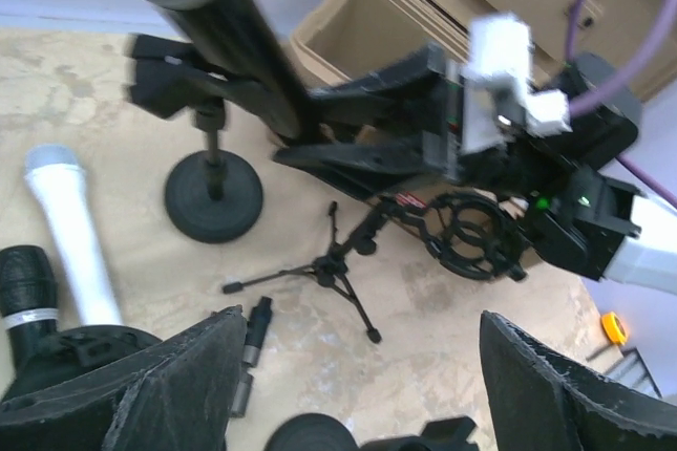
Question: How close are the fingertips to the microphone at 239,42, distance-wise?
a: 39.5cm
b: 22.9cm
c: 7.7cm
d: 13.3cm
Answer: d: 13.3cm

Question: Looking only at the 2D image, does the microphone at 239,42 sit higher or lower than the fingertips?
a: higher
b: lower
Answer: a: higher

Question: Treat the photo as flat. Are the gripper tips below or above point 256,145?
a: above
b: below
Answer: b: below

